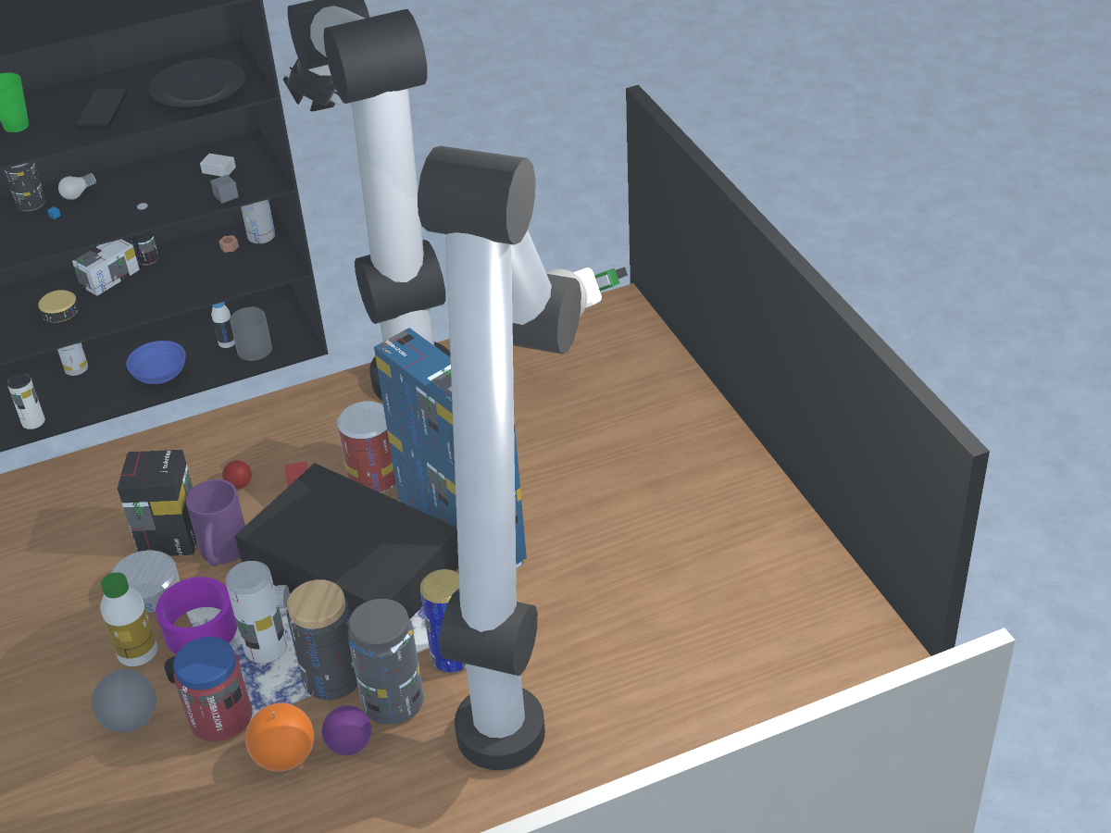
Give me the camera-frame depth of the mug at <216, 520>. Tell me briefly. About 203 centimeters.
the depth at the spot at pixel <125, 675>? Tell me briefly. Estimated at 186 centimeters.
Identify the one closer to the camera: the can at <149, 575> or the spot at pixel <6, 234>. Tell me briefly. The can at <149, 575> is closer to the camera.
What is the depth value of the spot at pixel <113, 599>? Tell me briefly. 190 centimeters, roughly.
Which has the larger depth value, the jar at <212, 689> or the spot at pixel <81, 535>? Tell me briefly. The farther one is the spot at pixel <81, 535>.
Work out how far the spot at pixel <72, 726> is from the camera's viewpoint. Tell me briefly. Maybe 190 centimeters.
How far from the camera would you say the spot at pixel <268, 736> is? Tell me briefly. Estimated at 179 centimeters.
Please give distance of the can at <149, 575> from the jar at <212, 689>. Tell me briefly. Somewhere around 28 centimeters.
